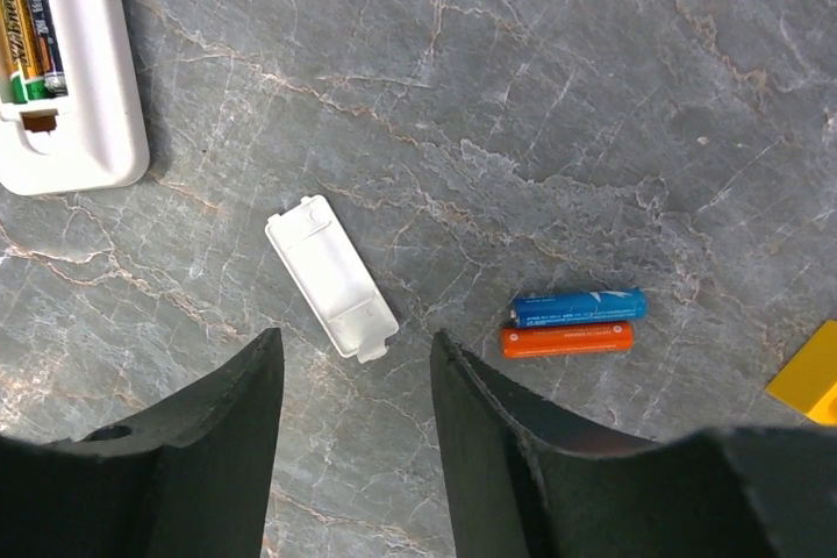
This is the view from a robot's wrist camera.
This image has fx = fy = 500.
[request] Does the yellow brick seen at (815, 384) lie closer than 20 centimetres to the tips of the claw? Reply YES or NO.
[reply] YES.
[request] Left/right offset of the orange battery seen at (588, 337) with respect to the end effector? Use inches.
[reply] 3.1 inches right.
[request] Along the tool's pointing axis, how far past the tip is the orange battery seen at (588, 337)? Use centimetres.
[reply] 1.0 centimetres.
